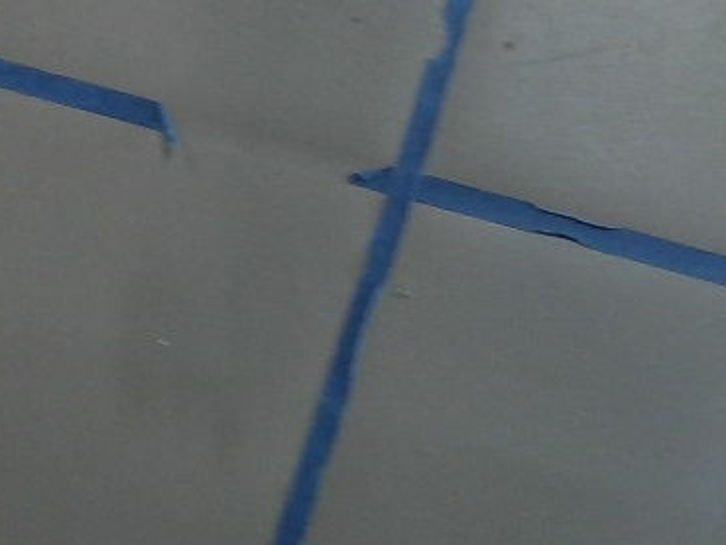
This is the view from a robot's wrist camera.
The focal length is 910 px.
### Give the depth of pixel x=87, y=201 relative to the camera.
The depth is 32.3 centimeters.

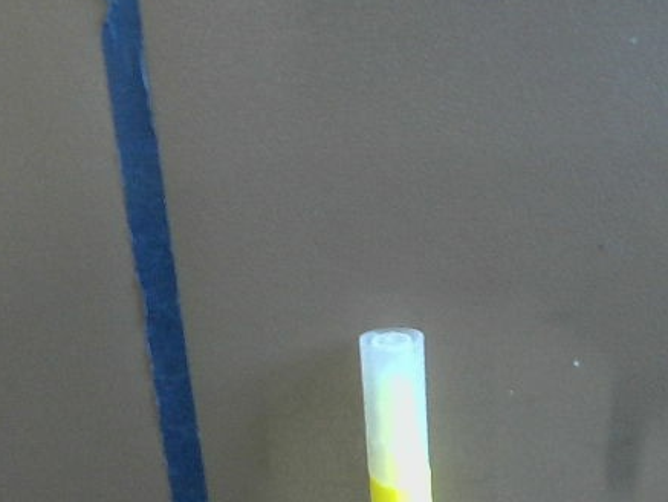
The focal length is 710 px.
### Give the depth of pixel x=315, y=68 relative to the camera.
The depth is 16.6 centimeters.

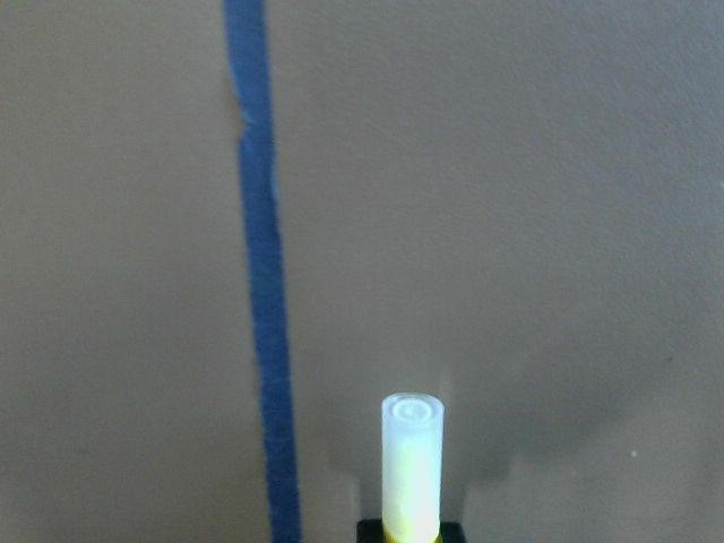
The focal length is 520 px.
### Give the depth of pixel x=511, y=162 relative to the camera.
The depth is 13.2 centimeters.

